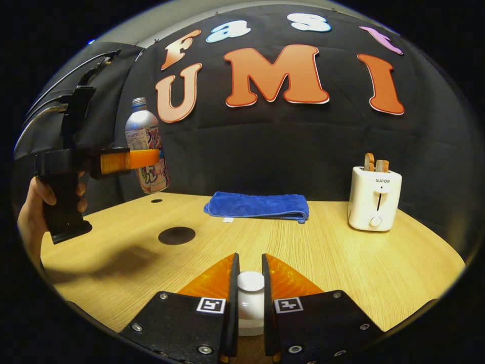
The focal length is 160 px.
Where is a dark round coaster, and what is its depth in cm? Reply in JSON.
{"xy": [177, 236], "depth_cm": 35.1}
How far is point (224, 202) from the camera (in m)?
0.547
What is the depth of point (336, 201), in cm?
53.7
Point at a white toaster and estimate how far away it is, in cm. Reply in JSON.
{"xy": [374, 198], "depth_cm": 28.2}
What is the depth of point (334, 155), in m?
0.474
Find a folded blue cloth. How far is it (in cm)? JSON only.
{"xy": [256, 206], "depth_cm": 51.5}
